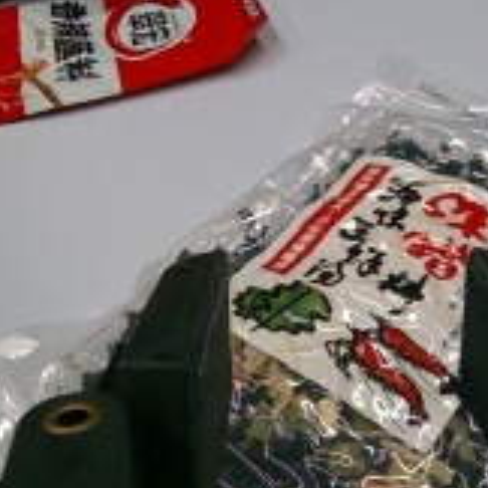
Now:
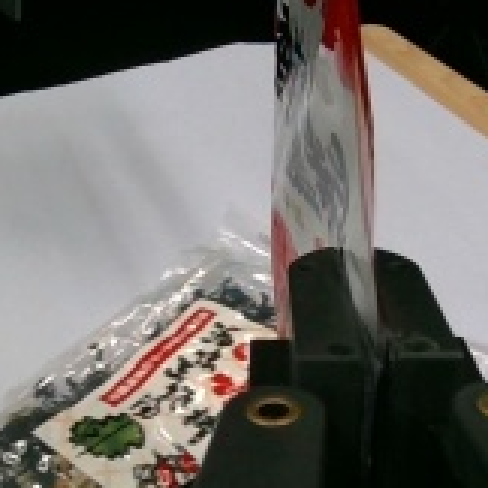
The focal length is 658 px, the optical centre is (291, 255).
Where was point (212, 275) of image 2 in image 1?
[373, 129]
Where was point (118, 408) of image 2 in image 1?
[289, 276]
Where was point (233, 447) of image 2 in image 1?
on the gripper
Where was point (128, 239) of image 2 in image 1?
[257, 105]
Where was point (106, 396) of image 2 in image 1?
[270, 264]
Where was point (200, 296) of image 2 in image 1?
[363, 153]
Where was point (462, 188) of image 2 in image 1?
out of view
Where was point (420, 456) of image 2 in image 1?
on the gripper
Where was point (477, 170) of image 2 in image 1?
out of view
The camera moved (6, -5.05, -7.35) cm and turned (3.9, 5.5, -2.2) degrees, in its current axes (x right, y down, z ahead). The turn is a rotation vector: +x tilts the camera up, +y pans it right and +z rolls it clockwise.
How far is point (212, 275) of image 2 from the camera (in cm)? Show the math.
Match in image 1: (373, 129)
Lens distortion: small
Corrected for the turn = (373, 129) rotated by (-3.9, -5.5, 2.2) degrees = (313, 178)
Shift in x = 313 − 212 = 101 px
Pixels from centre = 313 − 291 = 22 px
Depth = (focal length × move right − pixels from centre × move ahead) ÷ shift = (658 × 6 − 22 × (-7.35)) ÷ 101 = (3948 − (-161.7)) ÷ 101 = 4109.7 ÷ 101 = 40.7 cm
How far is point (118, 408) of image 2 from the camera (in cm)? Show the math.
Match in image 1: (289, 276)
Lens distortion: small
Corrected for the turn = (289, 276) rotated by (-3.9, -5.5, 2.2) degrees = (224, 320)
Shift in x = 224 − 118 = 106 px
Pixels from centre = 224 − 291 = -67 px
Depth = (focal length × move right − pixels from centre × move ahead) ÷ shift = (658 × 6 − (-67) × (-7.35)) ÷ 106 = (3948 − 492.45) ÷ 106 = 3455.55 ÷ 106 = 32.6 cm
